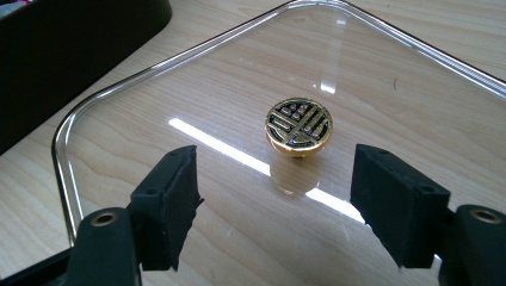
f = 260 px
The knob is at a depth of 4.9in.
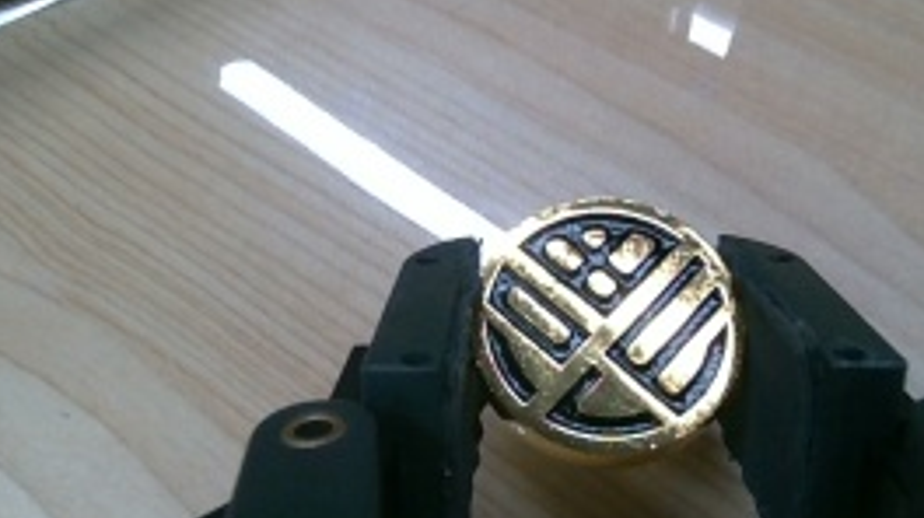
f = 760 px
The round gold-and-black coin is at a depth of 3.0in.
